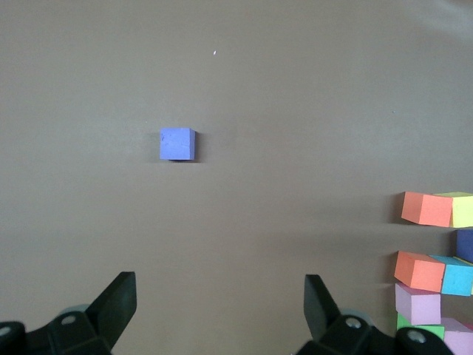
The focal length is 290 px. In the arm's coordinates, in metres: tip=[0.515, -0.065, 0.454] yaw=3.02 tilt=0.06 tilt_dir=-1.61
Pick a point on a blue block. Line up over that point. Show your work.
Blue block: pixel (178, 140)
Spot straight below the gripper: (235, 204)
Error right in the picture ≈ -0.108 m
Error up in the picture ≈ 0.132 m
Picture right, in the arm's axes = (cos(yaw), sin(yaw)) = (cos(3.02), sin(3.02)) = (-0.993, 0.121)
Picture up, in the arm's axes = (-sin(yaw), cos(yaw)) = (-0.121, -0.993)
Move = error right · picture right + error up · picture up = -0.108 · (-0.993, 0.121) + 0.132 · (-0.121, -0.993) = (0.091, -0.144) m
Target = tip + move = (0.515, -0.065) + (0.091, -0.144) = (0.606, -0.209) m
Length of the move = √(0.091² + (-0.144)²) = 0.170 m
Already lined up (within 0.02 m)? 0.170 ≥ 0.02, so no
